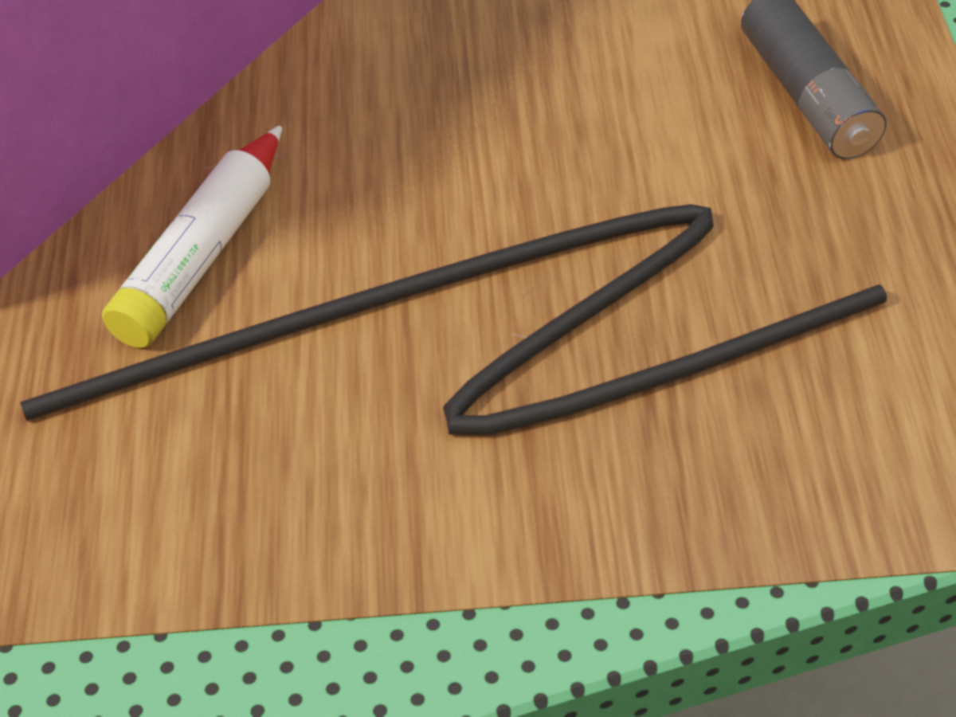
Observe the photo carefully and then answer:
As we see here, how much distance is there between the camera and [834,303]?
19.62 inches

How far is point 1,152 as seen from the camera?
0.505 metres

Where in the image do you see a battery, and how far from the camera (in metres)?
(814,76), 0.547 metres

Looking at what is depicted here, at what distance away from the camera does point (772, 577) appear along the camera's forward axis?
0.443 metres

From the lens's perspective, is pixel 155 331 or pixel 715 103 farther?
pixel 715 103

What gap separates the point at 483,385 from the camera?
19.09 inches

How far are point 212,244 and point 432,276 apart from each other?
0.072 m

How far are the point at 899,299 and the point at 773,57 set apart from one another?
108 millimetres

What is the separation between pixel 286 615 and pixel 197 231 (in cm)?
13.8

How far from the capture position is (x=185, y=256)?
51.0 centimetres

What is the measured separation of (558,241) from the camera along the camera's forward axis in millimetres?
521

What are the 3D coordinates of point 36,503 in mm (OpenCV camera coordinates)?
(-128, 42, 470)

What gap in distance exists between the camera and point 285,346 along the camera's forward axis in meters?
0.505

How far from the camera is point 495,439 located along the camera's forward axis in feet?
1.568

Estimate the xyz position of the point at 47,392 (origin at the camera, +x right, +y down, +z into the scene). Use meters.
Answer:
(-0.132, 0.010, 0.497)

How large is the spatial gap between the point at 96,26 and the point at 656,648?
0.865 feet

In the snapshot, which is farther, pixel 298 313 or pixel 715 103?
pixel 715 103
